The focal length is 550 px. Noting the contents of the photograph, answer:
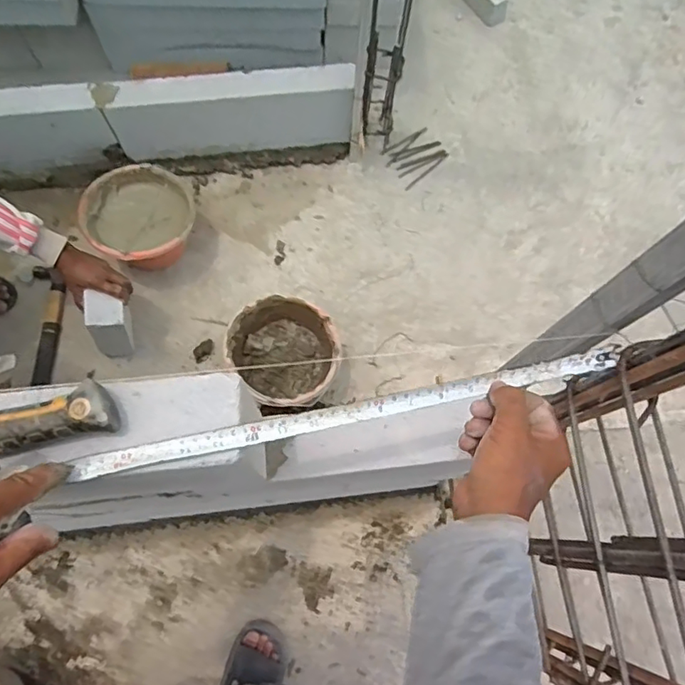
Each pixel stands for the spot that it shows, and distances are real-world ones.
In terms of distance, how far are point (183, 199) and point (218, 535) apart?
2.525ft

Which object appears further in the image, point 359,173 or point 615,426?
point 359,173

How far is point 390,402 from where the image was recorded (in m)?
0.44

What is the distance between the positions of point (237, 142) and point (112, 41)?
44.3cm

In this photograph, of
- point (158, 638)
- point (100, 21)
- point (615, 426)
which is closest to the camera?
point (158, 638)

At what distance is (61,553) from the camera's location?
3.981 feet

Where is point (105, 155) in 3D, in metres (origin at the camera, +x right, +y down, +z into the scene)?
(-0.615, -0.484, 1.417)

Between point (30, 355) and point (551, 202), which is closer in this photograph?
point (30, 355)

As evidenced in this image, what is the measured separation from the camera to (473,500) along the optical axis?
1.283ft

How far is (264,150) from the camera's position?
1.48 m

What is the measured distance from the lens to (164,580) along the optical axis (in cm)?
119.4

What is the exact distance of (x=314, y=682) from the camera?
113.5cm

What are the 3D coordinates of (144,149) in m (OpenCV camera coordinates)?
(-0.515, -0.503, 1.426)

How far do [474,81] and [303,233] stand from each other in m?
0.73

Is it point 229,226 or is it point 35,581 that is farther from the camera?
point 229,226

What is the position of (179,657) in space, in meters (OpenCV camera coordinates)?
(-0.338, 0.652, 1.133)

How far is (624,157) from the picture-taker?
1598 millimetres

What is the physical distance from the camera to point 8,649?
1.16 meters

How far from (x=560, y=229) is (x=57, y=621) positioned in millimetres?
1539

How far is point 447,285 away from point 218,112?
72.6cm

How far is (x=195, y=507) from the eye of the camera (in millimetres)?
1202

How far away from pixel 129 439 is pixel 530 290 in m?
1.19

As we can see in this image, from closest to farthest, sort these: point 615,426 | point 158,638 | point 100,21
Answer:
1. point 158,638
2. point 615,426
3. point 100,21
